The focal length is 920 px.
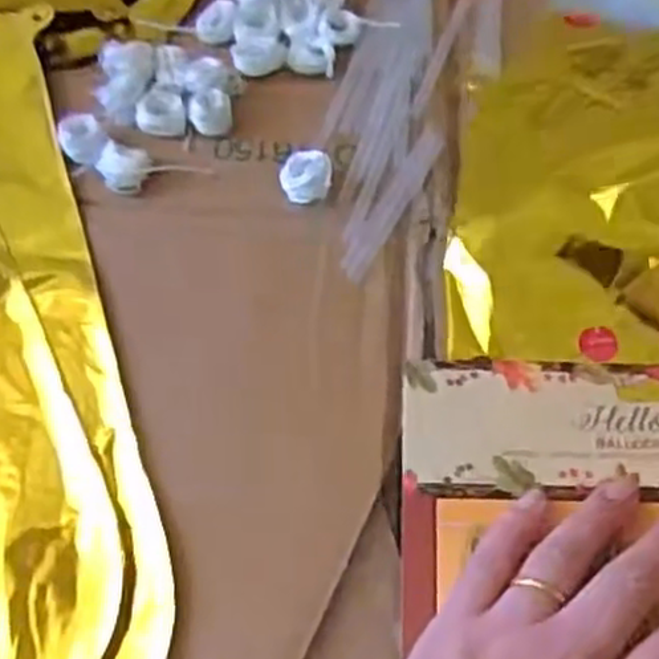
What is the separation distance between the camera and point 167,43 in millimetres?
446

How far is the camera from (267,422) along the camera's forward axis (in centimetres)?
34.7

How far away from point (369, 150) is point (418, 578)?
19.1 centimetres

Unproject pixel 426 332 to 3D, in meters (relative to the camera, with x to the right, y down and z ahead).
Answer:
(0.039, 0.001, 0.367)

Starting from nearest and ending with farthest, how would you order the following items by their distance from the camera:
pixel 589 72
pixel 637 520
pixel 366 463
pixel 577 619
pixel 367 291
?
pixel 577 619 → pixel 637 520 → pixel 366 463 → pixel 367 291 → pixel 589 72

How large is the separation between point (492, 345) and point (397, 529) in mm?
82

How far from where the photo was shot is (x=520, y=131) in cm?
40.3

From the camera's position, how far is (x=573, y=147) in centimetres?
39.1

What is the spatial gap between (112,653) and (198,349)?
0.381 ft

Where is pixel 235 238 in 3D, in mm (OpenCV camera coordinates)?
(-39, -38, 390)

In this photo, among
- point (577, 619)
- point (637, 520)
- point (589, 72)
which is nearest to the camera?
point (577, 619)

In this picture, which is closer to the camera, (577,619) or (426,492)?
(577,619)

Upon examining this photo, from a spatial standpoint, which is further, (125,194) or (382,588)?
(125,194)

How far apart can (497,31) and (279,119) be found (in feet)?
0.388

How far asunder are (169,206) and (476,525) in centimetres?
18.9

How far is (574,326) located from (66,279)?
8.15 inches

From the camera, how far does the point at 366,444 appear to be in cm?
34.3

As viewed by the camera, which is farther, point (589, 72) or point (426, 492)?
point (589, 72)

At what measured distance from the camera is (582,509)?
310mm

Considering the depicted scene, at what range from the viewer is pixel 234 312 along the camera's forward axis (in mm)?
372

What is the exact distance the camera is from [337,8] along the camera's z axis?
0.448 metres

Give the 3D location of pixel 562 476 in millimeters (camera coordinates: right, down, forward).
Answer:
(87, 55, 333)

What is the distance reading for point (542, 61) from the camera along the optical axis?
42.7 centimetres
